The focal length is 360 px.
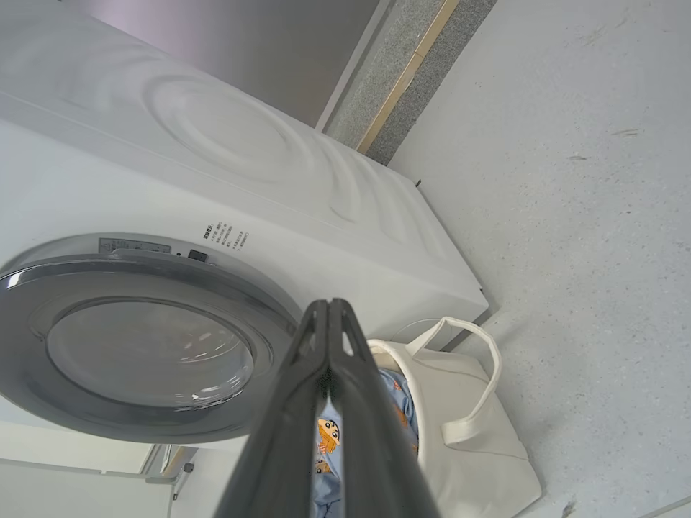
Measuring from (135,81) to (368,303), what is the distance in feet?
1.505

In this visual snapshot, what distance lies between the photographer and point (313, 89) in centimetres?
123.4

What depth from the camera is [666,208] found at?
0.450 metres

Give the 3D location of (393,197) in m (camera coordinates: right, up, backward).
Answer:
(0.095, 0.125, -0.722)

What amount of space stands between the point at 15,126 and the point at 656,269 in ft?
2.333

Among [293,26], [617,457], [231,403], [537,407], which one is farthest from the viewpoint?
[293,26]

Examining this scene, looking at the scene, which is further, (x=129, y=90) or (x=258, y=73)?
(x=258, y=73)

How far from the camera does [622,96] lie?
0.547m

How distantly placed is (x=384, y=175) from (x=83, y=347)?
65.9 centimetres

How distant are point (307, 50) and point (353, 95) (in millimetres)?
216

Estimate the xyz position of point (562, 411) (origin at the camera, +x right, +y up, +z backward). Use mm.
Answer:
(286, -201, -473)

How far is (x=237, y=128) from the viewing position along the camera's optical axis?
542 millimetres

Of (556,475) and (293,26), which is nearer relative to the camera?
(556,475)

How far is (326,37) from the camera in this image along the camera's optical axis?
45.27 inches

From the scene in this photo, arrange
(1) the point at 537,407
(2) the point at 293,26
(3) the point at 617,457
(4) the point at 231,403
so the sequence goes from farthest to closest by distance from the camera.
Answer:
(2) the point at 293,26, (4) the point at 231,403, (1) the point at 537,407, (3) the point at 617,457

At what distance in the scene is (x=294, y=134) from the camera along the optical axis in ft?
2.208

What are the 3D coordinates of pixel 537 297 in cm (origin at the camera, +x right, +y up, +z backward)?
(29.7, -6.0, -56.0)

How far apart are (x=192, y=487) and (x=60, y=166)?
6.805 ft

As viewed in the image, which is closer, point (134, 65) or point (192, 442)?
point (134, 65)

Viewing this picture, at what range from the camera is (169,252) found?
409 mm

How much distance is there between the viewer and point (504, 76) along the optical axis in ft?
2.579

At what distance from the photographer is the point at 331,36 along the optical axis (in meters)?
1.152

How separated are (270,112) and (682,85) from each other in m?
0.643
